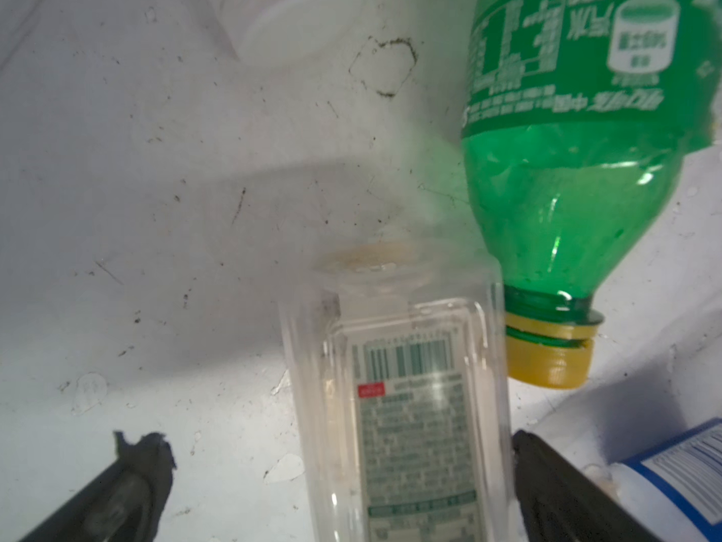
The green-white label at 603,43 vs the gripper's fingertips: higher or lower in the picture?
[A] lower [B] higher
[B]
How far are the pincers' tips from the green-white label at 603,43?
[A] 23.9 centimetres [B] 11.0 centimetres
[B]
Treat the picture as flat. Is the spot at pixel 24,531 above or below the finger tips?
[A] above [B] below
[B]
